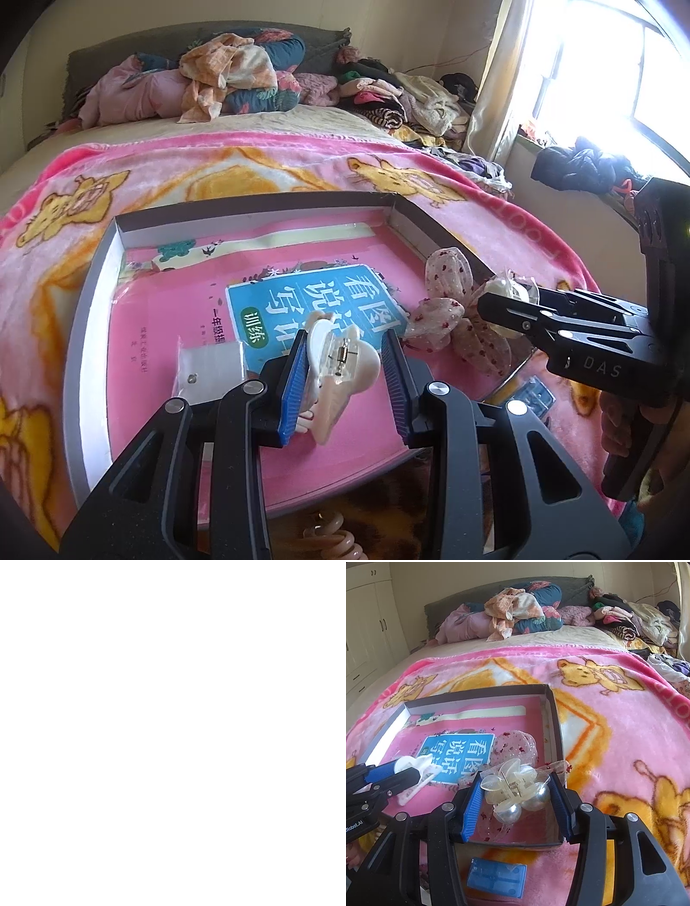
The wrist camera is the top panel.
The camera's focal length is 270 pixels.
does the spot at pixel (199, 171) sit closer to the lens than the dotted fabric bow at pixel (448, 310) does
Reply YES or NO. NO
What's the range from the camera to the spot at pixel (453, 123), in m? Maybe 1.410 meters.
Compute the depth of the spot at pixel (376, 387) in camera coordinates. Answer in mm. 149 millimeters.
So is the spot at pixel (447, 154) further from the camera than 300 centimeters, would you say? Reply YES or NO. NO
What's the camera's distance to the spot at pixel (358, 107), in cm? Roughly 135.2 centimeters from the viewpoint.
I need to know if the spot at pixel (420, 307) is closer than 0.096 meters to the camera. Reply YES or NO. NO
